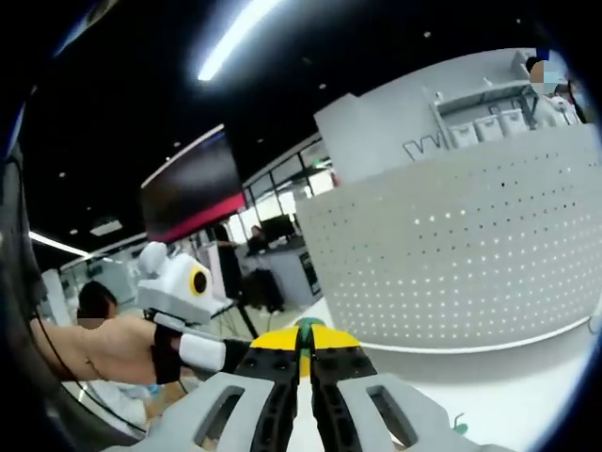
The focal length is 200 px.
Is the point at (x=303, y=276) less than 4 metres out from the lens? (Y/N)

Y

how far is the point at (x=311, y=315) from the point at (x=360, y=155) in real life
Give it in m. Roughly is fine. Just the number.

2.5

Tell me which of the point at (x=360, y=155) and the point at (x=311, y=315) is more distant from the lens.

point at (x=360, y=155)

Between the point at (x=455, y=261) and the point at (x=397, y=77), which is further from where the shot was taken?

point at (x=397, y=77)

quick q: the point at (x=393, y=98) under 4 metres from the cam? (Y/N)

Y

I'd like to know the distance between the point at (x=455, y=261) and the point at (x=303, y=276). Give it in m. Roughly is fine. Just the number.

2.3

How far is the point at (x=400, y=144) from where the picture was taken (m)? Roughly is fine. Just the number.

2.3

